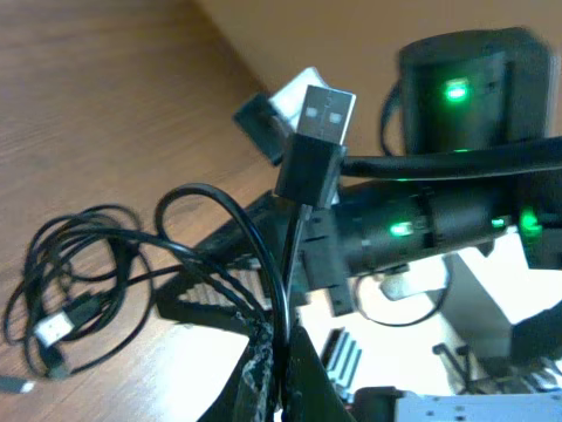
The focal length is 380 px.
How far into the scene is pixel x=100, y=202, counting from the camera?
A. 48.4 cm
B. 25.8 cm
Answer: A
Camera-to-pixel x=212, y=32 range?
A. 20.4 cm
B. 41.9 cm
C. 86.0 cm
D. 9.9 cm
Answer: C
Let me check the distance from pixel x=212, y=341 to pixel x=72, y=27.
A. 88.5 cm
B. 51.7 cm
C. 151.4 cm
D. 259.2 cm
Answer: B
